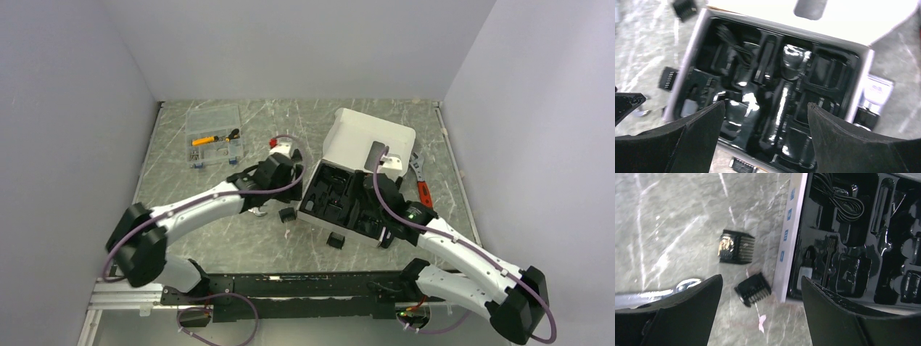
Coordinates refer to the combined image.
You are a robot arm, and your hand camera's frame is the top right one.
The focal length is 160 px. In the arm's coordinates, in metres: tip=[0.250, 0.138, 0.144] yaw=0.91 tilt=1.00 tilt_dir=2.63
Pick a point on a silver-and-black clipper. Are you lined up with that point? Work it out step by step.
Silver-and-black clipper: at (872, 95)
Where the gripper would land if lowered vertically: (780, 105)
Gap right in the image: about 0.129 m
Gap up in the image: about 0.013 m
Image right, in the arm's axes = (cos(yaw), sin(yaw)) = (cos(0.91), sin(0.91)) = (0.614, 0.790)
Image up, in the arm's axes = (-sin(yaw), cos(yaw)) = (-0.790, 0.614)
Move = gap right * image right + gap up * image up = 0.129 * (0.614, 0.790) + 0.013 * (-0.790, 0.614) = (0.069, 0.110) m
New position = tip + move = (0.250, 0.138) + (0.069, 0.110) = (0.319, 0.248) m
Length of the move = sqrt(0.069^2 + 0.110^2) = 0.130 m
Lined up (within 0.02 m)? 0.130 >= 0.02, so no
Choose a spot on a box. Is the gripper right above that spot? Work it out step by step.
Box: at (667, 79)
Where the gripper would land if lowered vertically: (780, 105)
Gap right in the image: about -0.246 m
Gap up in the image: about 0.054 m
Image right, in the arm's axes = (cos(yaw), sin(yaw)) = (cos(0.91), sin(0.91)) = (0.614, 0.790)
Image up, in the arm's axes = (-sin(yaw), cos(yaw)) = (-0.790, 0.614)
Move = gap right * image right + gap up * image up = -0.246 * (0.614, 0.790) + 0.054 * (-0.790, 0.614) = (-0.194, -0.161) m
New position = tip + move = (0.250, 0.138) + (-0.194, -0.161) = (0.056, -0.023) m
Length of the move = sqrt((-0.194)^2 + (-0.161)^2) = 0.252 m
Lined up (within 0.02 m)? 0.252 >= 0.02, so no
